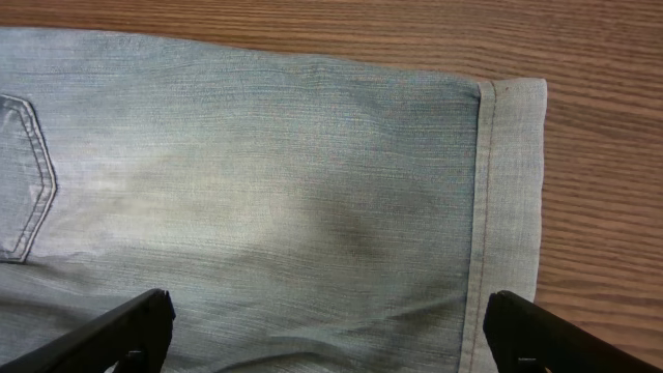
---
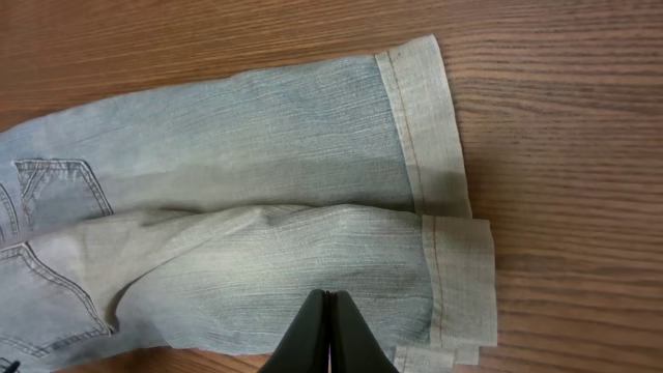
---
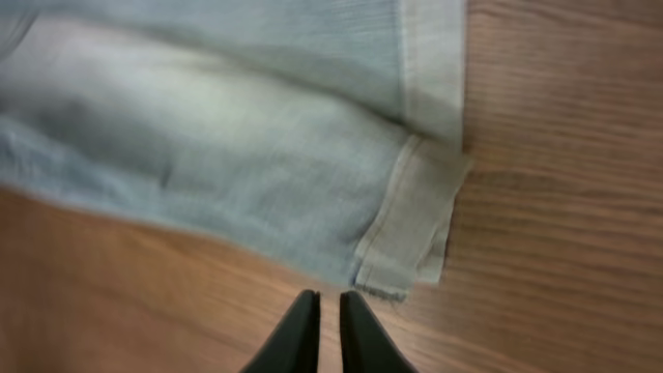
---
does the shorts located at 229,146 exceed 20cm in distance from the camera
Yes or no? yes
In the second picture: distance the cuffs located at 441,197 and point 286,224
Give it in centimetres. 10.5
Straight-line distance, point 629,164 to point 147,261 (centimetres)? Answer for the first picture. 30.2
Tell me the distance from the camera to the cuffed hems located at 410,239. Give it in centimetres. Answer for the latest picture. 21.2
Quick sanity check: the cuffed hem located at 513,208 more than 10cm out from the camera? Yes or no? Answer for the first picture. yes
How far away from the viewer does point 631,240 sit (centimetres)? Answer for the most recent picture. 18.4
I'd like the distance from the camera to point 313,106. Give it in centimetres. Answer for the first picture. 21.1
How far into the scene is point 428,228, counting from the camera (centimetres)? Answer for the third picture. 20.6
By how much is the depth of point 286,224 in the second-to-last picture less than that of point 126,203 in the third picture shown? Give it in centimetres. 5.0
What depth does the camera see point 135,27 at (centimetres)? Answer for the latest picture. 25.4
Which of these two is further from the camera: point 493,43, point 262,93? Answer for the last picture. point 262,93
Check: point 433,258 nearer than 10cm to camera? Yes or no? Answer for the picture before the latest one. no
